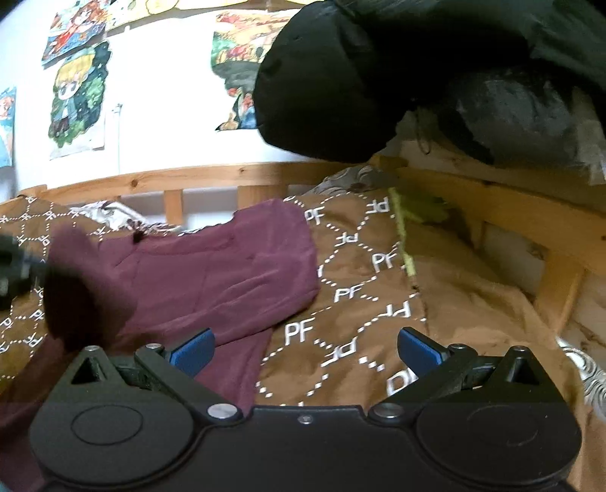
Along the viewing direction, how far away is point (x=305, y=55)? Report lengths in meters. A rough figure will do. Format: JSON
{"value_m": 0.31}
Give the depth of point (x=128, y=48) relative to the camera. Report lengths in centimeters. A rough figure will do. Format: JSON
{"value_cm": 51}
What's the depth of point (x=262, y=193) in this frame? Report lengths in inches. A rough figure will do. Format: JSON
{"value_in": 25}
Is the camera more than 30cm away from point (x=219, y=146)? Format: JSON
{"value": true}
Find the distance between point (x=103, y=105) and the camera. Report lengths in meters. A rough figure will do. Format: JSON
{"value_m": 0.57}
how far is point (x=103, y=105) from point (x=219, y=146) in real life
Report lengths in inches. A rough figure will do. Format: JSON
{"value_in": 16}
